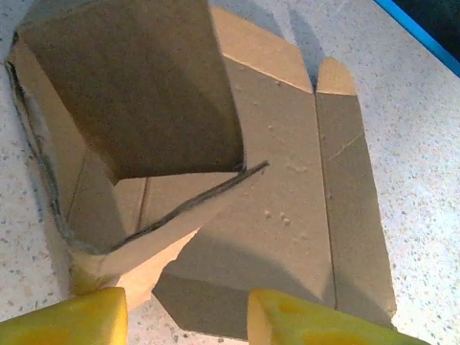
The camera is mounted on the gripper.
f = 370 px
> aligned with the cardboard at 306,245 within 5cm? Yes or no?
no
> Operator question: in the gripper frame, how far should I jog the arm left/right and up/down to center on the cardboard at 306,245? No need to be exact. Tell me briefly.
The gripper should go 8cm right and 9cm down.
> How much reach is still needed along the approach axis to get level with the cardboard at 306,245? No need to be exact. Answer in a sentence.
The along-axis distance from the fingertips to the cardboard at 306,245 works out to 14cm.
